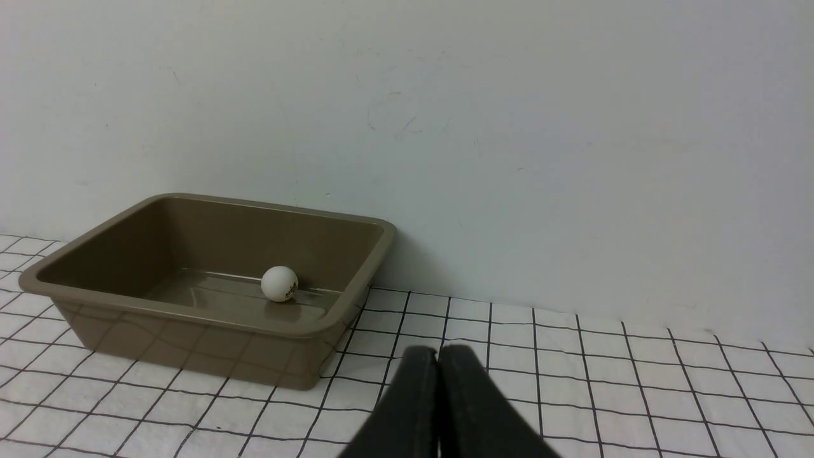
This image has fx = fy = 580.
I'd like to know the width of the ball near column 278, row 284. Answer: 4.1 centimeters.
